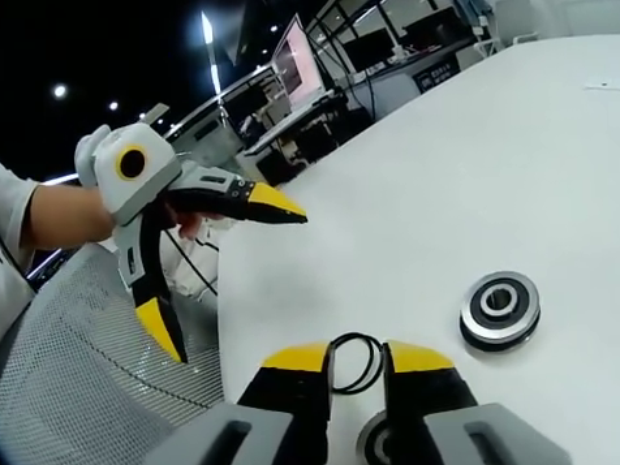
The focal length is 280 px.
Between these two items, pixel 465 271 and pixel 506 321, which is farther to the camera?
pixel 465 271

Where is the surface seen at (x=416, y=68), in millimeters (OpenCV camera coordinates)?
(720, -1163, 1596)

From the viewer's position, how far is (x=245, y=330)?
0.260 m

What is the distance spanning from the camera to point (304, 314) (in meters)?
0.230

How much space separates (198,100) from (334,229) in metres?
5.337

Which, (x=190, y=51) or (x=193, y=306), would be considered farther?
(x=190, y=51)

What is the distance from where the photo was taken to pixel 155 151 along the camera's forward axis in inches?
7.75

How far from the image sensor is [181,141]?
14.947 ft

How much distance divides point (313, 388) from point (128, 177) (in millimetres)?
204

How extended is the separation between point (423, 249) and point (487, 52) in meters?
2.354

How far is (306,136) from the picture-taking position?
3312mm

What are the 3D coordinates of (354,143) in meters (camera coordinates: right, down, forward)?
(0.093, -0.189, 0.561)

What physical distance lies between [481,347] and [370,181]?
287 mm

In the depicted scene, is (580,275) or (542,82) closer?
(580,275)

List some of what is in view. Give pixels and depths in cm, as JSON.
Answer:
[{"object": "bare metal wheel", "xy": [377, 447], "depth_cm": 9.2}]

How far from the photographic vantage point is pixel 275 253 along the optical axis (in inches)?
14.21

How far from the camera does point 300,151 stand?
3.438 m

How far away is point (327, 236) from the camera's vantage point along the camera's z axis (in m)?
0.313
